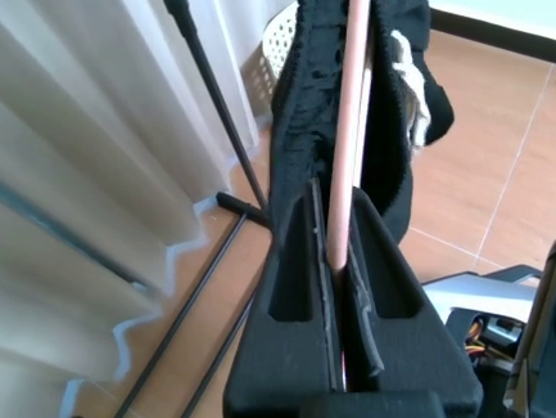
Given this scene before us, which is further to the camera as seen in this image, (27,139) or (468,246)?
(468,246)

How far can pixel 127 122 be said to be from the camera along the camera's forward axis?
98.8cm

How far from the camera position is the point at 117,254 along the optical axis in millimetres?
1018

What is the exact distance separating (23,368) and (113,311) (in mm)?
247

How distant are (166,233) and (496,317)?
0.90 metres

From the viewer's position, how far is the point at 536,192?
1.27 metres

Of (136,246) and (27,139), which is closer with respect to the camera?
(27,139)

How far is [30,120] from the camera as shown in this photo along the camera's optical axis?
758 mm

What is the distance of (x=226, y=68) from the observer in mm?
1148

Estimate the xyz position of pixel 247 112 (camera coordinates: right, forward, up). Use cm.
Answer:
(-9.5, 131.8, 30.2)

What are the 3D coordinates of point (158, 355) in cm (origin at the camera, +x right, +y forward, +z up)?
(-34.1, 120.8, -42.0)

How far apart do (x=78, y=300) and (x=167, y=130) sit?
1.555 feet

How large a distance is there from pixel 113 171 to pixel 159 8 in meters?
0.37

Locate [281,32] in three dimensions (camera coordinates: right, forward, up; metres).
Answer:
(0.014, 1.360, 0.572)

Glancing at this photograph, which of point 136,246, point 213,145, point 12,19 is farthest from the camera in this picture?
point 213,145

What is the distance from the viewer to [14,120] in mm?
728

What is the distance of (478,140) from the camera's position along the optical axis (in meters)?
1.38

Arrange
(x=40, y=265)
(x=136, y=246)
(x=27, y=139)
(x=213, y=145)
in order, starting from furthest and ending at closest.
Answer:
(x=213, y=145)
(x=136, y=246)
(x=40, y=265)
(x=27, y=139)

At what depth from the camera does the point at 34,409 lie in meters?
1.05

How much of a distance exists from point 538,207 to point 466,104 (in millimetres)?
440

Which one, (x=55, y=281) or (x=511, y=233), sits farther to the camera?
(x=511, y=233)

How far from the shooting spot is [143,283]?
3.853 ft

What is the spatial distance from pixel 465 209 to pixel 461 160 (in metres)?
0.18
